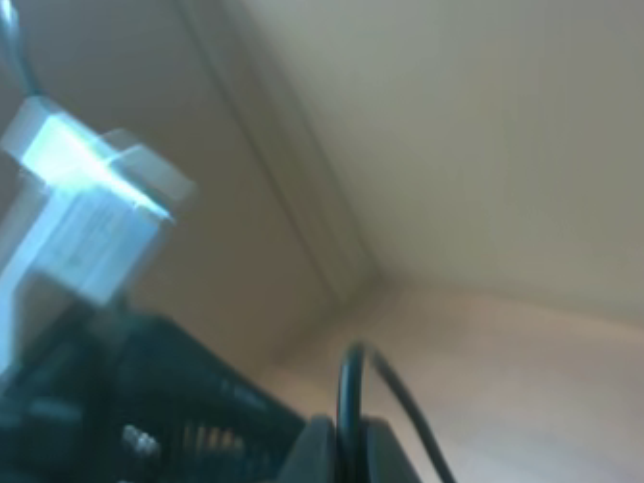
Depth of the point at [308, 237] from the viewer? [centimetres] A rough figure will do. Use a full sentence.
From where the picture was taken, the point at [308, 237] is about 114 cm away.
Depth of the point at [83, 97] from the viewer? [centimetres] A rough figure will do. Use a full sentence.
From where the picture was taken, the point at [83, 97] is about 96 cm away.
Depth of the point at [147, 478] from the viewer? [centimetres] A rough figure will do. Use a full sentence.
From where the picture was taken, the point at [147, 478] is about 21 cm away.
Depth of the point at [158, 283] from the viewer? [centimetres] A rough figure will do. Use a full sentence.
From where the picture was taken, the point at [158, 283] is about 103 cm away.
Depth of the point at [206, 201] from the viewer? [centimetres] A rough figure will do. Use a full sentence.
From where the picture was taken, the point at [206, 201] is about 105 cm away.
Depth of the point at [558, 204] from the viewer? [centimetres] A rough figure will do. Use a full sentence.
From where the picture was taken, the point at [558, 204] is about 74 cm away.
